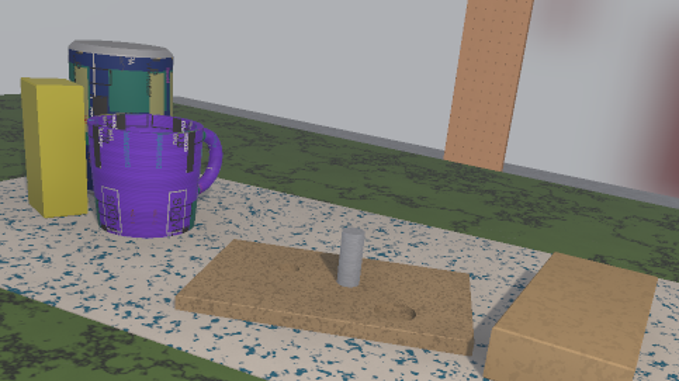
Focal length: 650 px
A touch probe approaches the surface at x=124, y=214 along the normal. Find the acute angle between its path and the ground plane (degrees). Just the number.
5
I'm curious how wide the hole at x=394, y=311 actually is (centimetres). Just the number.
2
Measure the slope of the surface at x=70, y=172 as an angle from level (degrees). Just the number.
90
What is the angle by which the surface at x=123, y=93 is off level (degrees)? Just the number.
90
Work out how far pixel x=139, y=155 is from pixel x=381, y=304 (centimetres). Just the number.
18
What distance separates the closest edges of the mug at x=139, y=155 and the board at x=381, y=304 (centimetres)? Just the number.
4
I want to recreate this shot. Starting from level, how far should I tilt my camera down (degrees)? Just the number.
15
